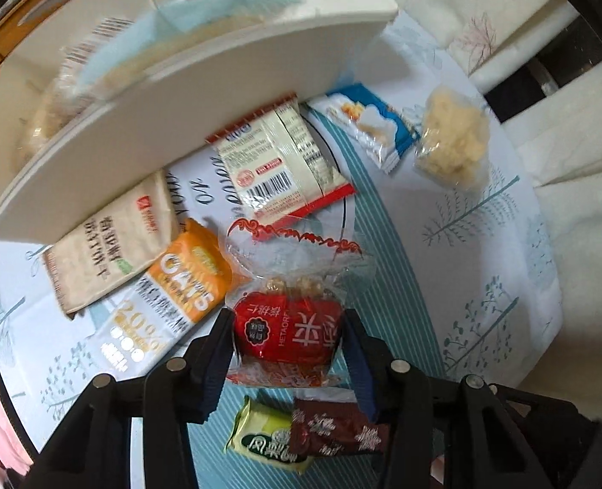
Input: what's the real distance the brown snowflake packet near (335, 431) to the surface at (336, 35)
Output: 22.6 centimetres
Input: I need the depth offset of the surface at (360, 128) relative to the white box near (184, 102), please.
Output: 5.2 centimetres
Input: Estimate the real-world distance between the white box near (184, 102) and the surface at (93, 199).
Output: 8.9 centimetres
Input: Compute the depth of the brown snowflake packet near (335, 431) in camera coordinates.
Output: 12.4 centimetres
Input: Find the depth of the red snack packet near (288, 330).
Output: 9.7 centimetres
